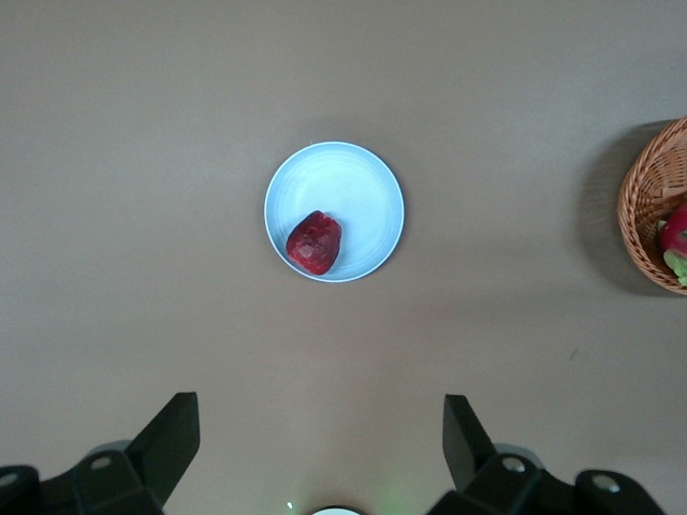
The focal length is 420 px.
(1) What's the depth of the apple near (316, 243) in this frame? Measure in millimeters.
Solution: 554 millimeters.
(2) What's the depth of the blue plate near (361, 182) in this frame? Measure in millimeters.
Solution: 601 millimeters.
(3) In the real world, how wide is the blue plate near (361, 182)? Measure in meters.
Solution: 0.199 meters.
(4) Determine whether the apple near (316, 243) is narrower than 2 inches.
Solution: No.
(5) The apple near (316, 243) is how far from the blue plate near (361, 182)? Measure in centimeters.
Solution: 11.8 centimeters.
